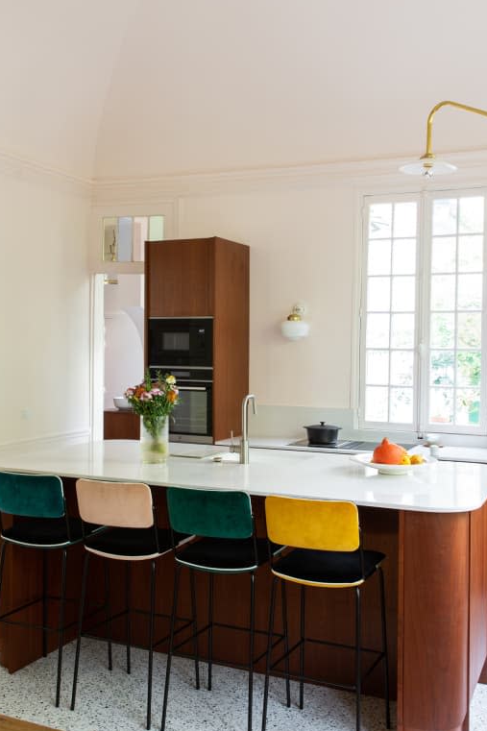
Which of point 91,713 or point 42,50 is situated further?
point 42,50

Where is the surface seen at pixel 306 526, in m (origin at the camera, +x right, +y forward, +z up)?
(0.24, 3.09, -0.62)

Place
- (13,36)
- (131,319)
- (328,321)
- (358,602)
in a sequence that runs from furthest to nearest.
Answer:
(131,319)
(328,321)
(13,36)
(358,602)

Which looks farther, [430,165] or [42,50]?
[42,50]

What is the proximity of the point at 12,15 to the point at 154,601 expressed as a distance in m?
3.73

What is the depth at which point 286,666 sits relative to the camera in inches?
140

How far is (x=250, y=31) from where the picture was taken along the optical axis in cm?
555

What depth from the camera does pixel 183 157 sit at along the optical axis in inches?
256

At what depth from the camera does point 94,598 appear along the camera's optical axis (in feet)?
13.7

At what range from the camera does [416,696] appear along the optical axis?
10.0 ft

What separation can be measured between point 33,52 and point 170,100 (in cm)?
116

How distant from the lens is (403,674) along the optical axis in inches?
121

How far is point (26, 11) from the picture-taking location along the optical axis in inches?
199

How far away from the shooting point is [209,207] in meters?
6.55

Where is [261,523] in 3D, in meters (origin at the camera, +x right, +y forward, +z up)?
(0.09, 3.75, -0.74)

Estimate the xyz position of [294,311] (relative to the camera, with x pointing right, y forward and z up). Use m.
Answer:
(0.40, 6.21, 0.42)

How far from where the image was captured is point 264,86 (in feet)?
19.2

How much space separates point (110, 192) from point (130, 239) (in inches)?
17.6

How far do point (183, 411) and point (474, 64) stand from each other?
3.20 meters

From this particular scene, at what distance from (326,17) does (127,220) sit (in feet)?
7.96

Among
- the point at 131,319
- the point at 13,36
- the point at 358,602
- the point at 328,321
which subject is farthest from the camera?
the point at 131,319

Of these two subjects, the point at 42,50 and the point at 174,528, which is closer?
the point at 174,528

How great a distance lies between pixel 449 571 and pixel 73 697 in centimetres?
171
